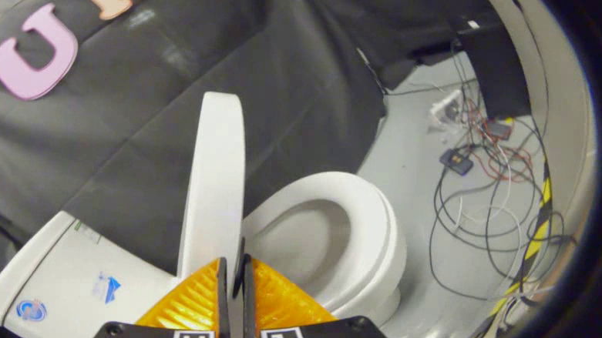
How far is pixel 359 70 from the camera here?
1.114 meters

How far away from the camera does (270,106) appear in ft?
2.703

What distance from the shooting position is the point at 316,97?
949mm

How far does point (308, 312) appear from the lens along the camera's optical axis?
8.6 cm

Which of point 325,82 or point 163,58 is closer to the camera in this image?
point 163,58

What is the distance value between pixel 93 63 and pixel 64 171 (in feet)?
1.170

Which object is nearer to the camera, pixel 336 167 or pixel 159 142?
pixel 159 142

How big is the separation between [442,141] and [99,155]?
3.503ft

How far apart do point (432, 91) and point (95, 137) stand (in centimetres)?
131.1

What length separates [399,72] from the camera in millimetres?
1146

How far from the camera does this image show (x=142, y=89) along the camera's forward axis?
55.9 cm

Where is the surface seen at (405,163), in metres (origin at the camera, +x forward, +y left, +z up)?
(0.854, -0.381, 0.020)

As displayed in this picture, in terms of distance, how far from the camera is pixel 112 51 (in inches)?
18.72

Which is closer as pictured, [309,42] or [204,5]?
[204,5]

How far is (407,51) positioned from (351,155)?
64.9 centimetres

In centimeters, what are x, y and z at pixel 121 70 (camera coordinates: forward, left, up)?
(50.8, 46.9, 31.7)

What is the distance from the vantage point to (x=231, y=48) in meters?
0.711

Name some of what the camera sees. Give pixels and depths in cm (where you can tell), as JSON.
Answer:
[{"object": "grey floor", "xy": [412, 155], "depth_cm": 85.6}, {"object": "uncovered bowl", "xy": [308, 242]}, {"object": "white toilet lid", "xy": [215, 185]}, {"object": "seat", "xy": [378, 224]}, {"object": "white tank", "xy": [66, 277]}]
